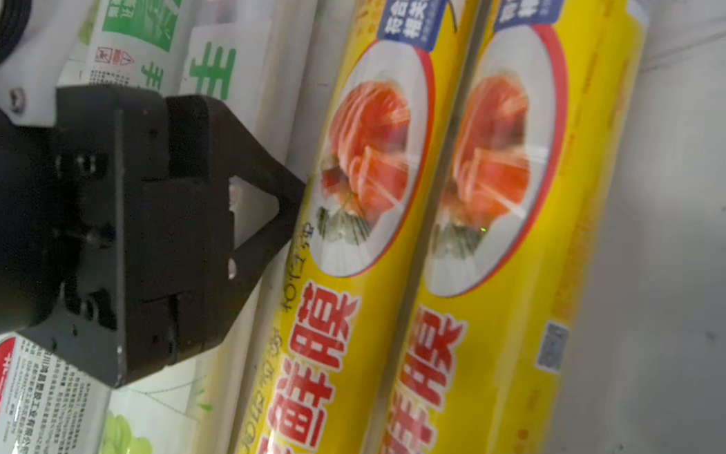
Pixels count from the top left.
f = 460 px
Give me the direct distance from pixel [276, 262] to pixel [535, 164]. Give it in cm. My estimate is 11.0 centimetres.
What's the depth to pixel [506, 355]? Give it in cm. Depth: 11.7 centimetres.
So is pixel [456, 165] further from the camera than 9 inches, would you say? no
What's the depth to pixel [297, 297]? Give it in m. I'd estimate 0.146 metres.
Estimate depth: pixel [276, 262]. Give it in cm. Close to 19.2 centimetres.
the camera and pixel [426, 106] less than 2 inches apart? no
